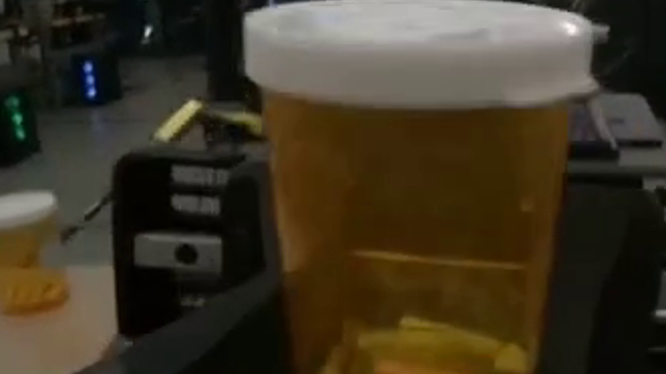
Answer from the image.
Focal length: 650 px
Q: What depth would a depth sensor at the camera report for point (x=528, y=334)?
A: 9.2 cm
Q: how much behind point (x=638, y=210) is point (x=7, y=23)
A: 481.8 cm
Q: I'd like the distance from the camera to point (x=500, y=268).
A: 8.6 cm
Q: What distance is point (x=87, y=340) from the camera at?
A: 39.5 cm
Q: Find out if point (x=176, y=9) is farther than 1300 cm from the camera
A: no
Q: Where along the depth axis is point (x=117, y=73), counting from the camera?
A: 536.2 cm
